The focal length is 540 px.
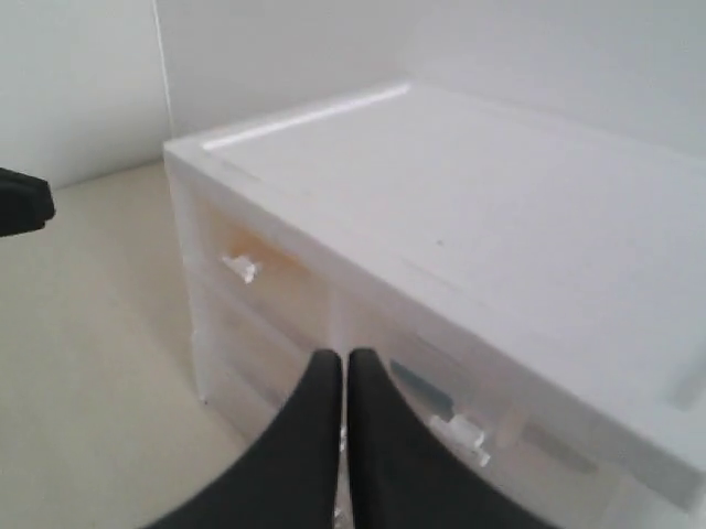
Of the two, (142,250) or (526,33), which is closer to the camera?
(526,33)

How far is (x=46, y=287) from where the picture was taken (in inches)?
24.82

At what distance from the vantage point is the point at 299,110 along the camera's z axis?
42.4 cm

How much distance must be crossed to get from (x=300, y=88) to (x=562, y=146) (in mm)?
346

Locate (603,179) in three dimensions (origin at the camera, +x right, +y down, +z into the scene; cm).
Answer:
(14.9, -3.8, 32.4)

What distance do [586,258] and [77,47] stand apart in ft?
2.602

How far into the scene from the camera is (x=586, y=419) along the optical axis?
0.181 metres

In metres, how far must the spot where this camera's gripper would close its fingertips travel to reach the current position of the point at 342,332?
0.168

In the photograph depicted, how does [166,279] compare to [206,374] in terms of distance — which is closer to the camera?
[206,374]

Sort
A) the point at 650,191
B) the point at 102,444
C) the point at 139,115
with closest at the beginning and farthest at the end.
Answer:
the point at 650,191, the point at 102,444, the point at 139,115

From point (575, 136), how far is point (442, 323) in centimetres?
23.3

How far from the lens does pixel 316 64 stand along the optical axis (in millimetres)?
591

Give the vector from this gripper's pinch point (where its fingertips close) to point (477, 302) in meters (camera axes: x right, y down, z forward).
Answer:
(0.051, -0.008, 0.099)

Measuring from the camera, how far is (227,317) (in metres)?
0.397

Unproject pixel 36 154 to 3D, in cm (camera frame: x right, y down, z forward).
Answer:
(-46.9, -13.2, 81.9)

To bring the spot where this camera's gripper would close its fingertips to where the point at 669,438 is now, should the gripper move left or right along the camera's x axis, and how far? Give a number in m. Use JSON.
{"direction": "right", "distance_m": 0.098}

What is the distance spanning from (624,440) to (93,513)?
1.238ft

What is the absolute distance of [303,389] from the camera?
95 mm

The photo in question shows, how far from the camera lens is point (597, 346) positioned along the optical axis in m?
0.203

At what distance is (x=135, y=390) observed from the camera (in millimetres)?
496

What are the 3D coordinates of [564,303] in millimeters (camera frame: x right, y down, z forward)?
(87, 25, 225)

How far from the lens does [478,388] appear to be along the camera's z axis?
232mm

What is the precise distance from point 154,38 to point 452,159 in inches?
26.77

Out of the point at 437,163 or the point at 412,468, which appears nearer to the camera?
the point at 412,468

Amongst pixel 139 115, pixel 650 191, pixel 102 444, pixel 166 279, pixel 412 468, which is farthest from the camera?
pixel 139 115

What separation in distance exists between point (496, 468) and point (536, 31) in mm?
300

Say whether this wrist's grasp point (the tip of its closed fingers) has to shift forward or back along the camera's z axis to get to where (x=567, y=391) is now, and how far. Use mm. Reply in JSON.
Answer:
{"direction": "forward", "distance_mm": 63}
